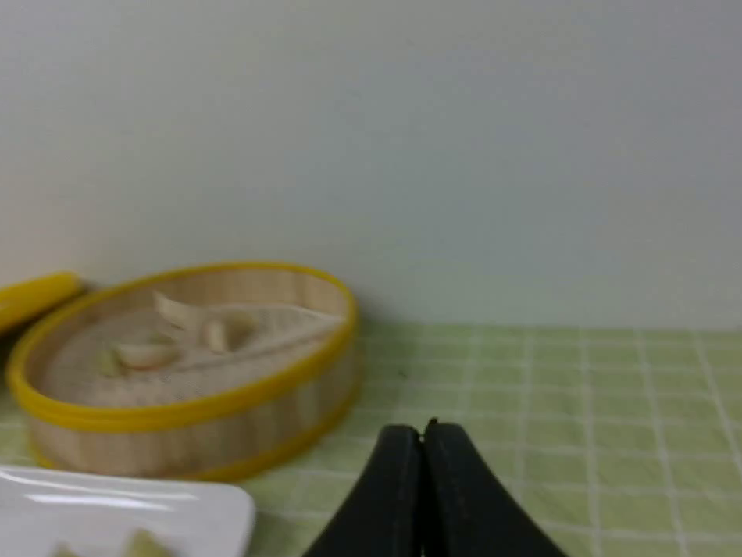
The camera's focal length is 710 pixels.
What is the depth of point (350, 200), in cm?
65.0
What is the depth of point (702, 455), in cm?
47.8
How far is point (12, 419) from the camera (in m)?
0.580
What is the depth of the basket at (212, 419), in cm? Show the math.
Physical size: about 24.7 cm
Opposite edges: (9, 382), (356, 366)
Size in pixels = sqrt((356 - 9)^2 + (382 - 366)^2) = 347 px
Depth = focal length * physical size / size in pixels = 710 * 24.7 / 347 = 50.5 cm
